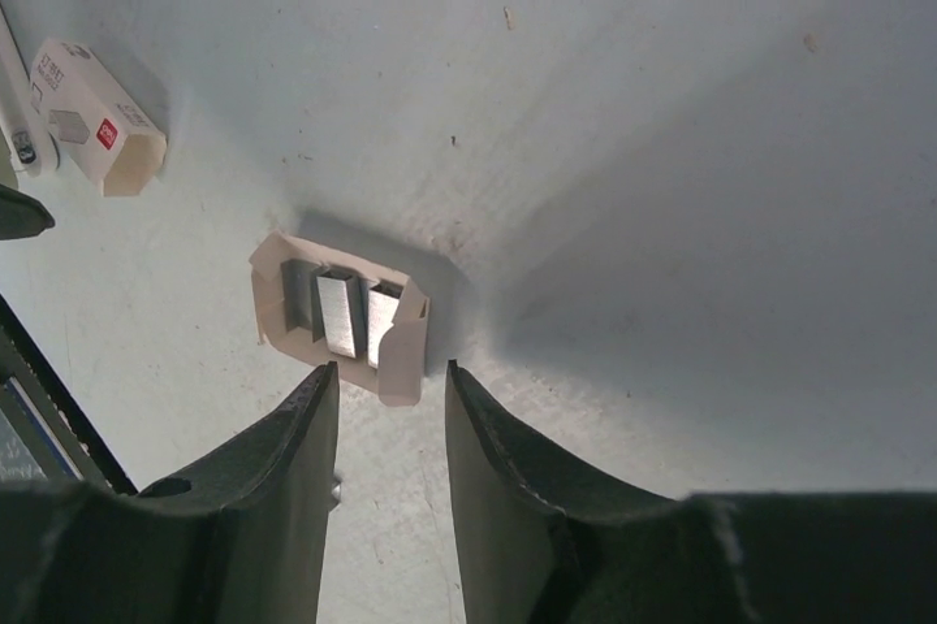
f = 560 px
Q1. from the fingertips, is the red label at (106, 133) under 30 cm away
(Y/N)
A1. Y.

